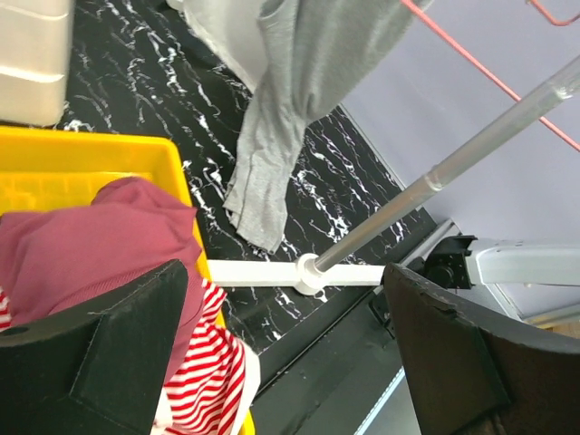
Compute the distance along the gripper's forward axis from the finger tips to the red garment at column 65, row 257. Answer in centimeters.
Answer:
4.4 centimeters in the pointing direction.
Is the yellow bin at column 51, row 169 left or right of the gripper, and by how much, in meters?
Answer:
Looks like 0.285 meters left.
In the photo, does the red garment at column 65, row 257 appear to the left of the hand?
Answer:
Yes
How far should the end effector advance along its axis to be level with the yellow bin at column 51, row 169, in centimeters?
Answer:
I'd say 23.1 centimeters.
